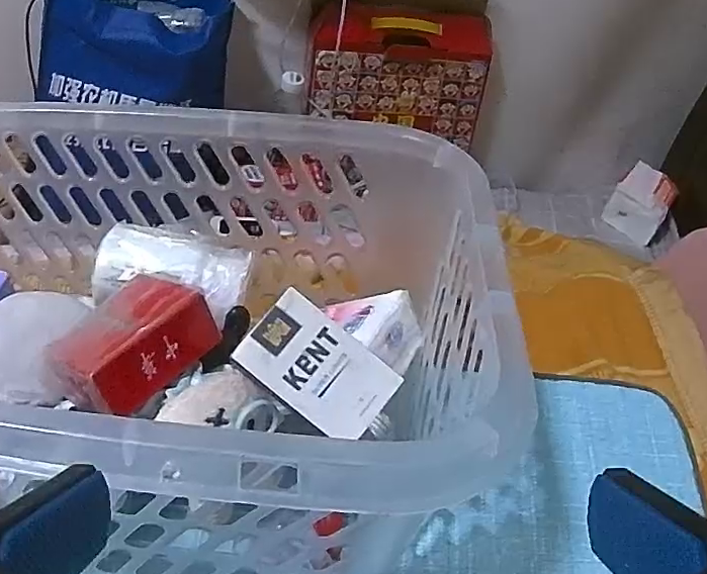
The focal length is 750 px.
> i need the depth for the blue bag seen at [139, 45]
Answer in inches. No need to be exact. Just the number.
33
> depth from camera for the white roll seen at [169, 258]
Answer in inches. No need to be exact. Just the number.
12
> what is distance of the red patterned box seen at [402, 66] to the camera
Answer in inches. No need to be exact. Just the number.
40
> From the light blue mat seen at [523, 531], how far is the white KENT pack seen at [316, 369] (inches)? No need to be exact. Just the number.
5
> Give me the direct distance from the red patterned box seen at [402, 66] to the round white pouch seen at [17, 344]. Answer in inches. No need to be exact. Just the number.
32
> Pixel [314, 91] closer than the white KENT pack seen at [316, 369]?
Nope.
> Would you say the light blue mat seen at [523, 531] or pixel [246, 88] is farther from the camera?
pixel [246, 88]
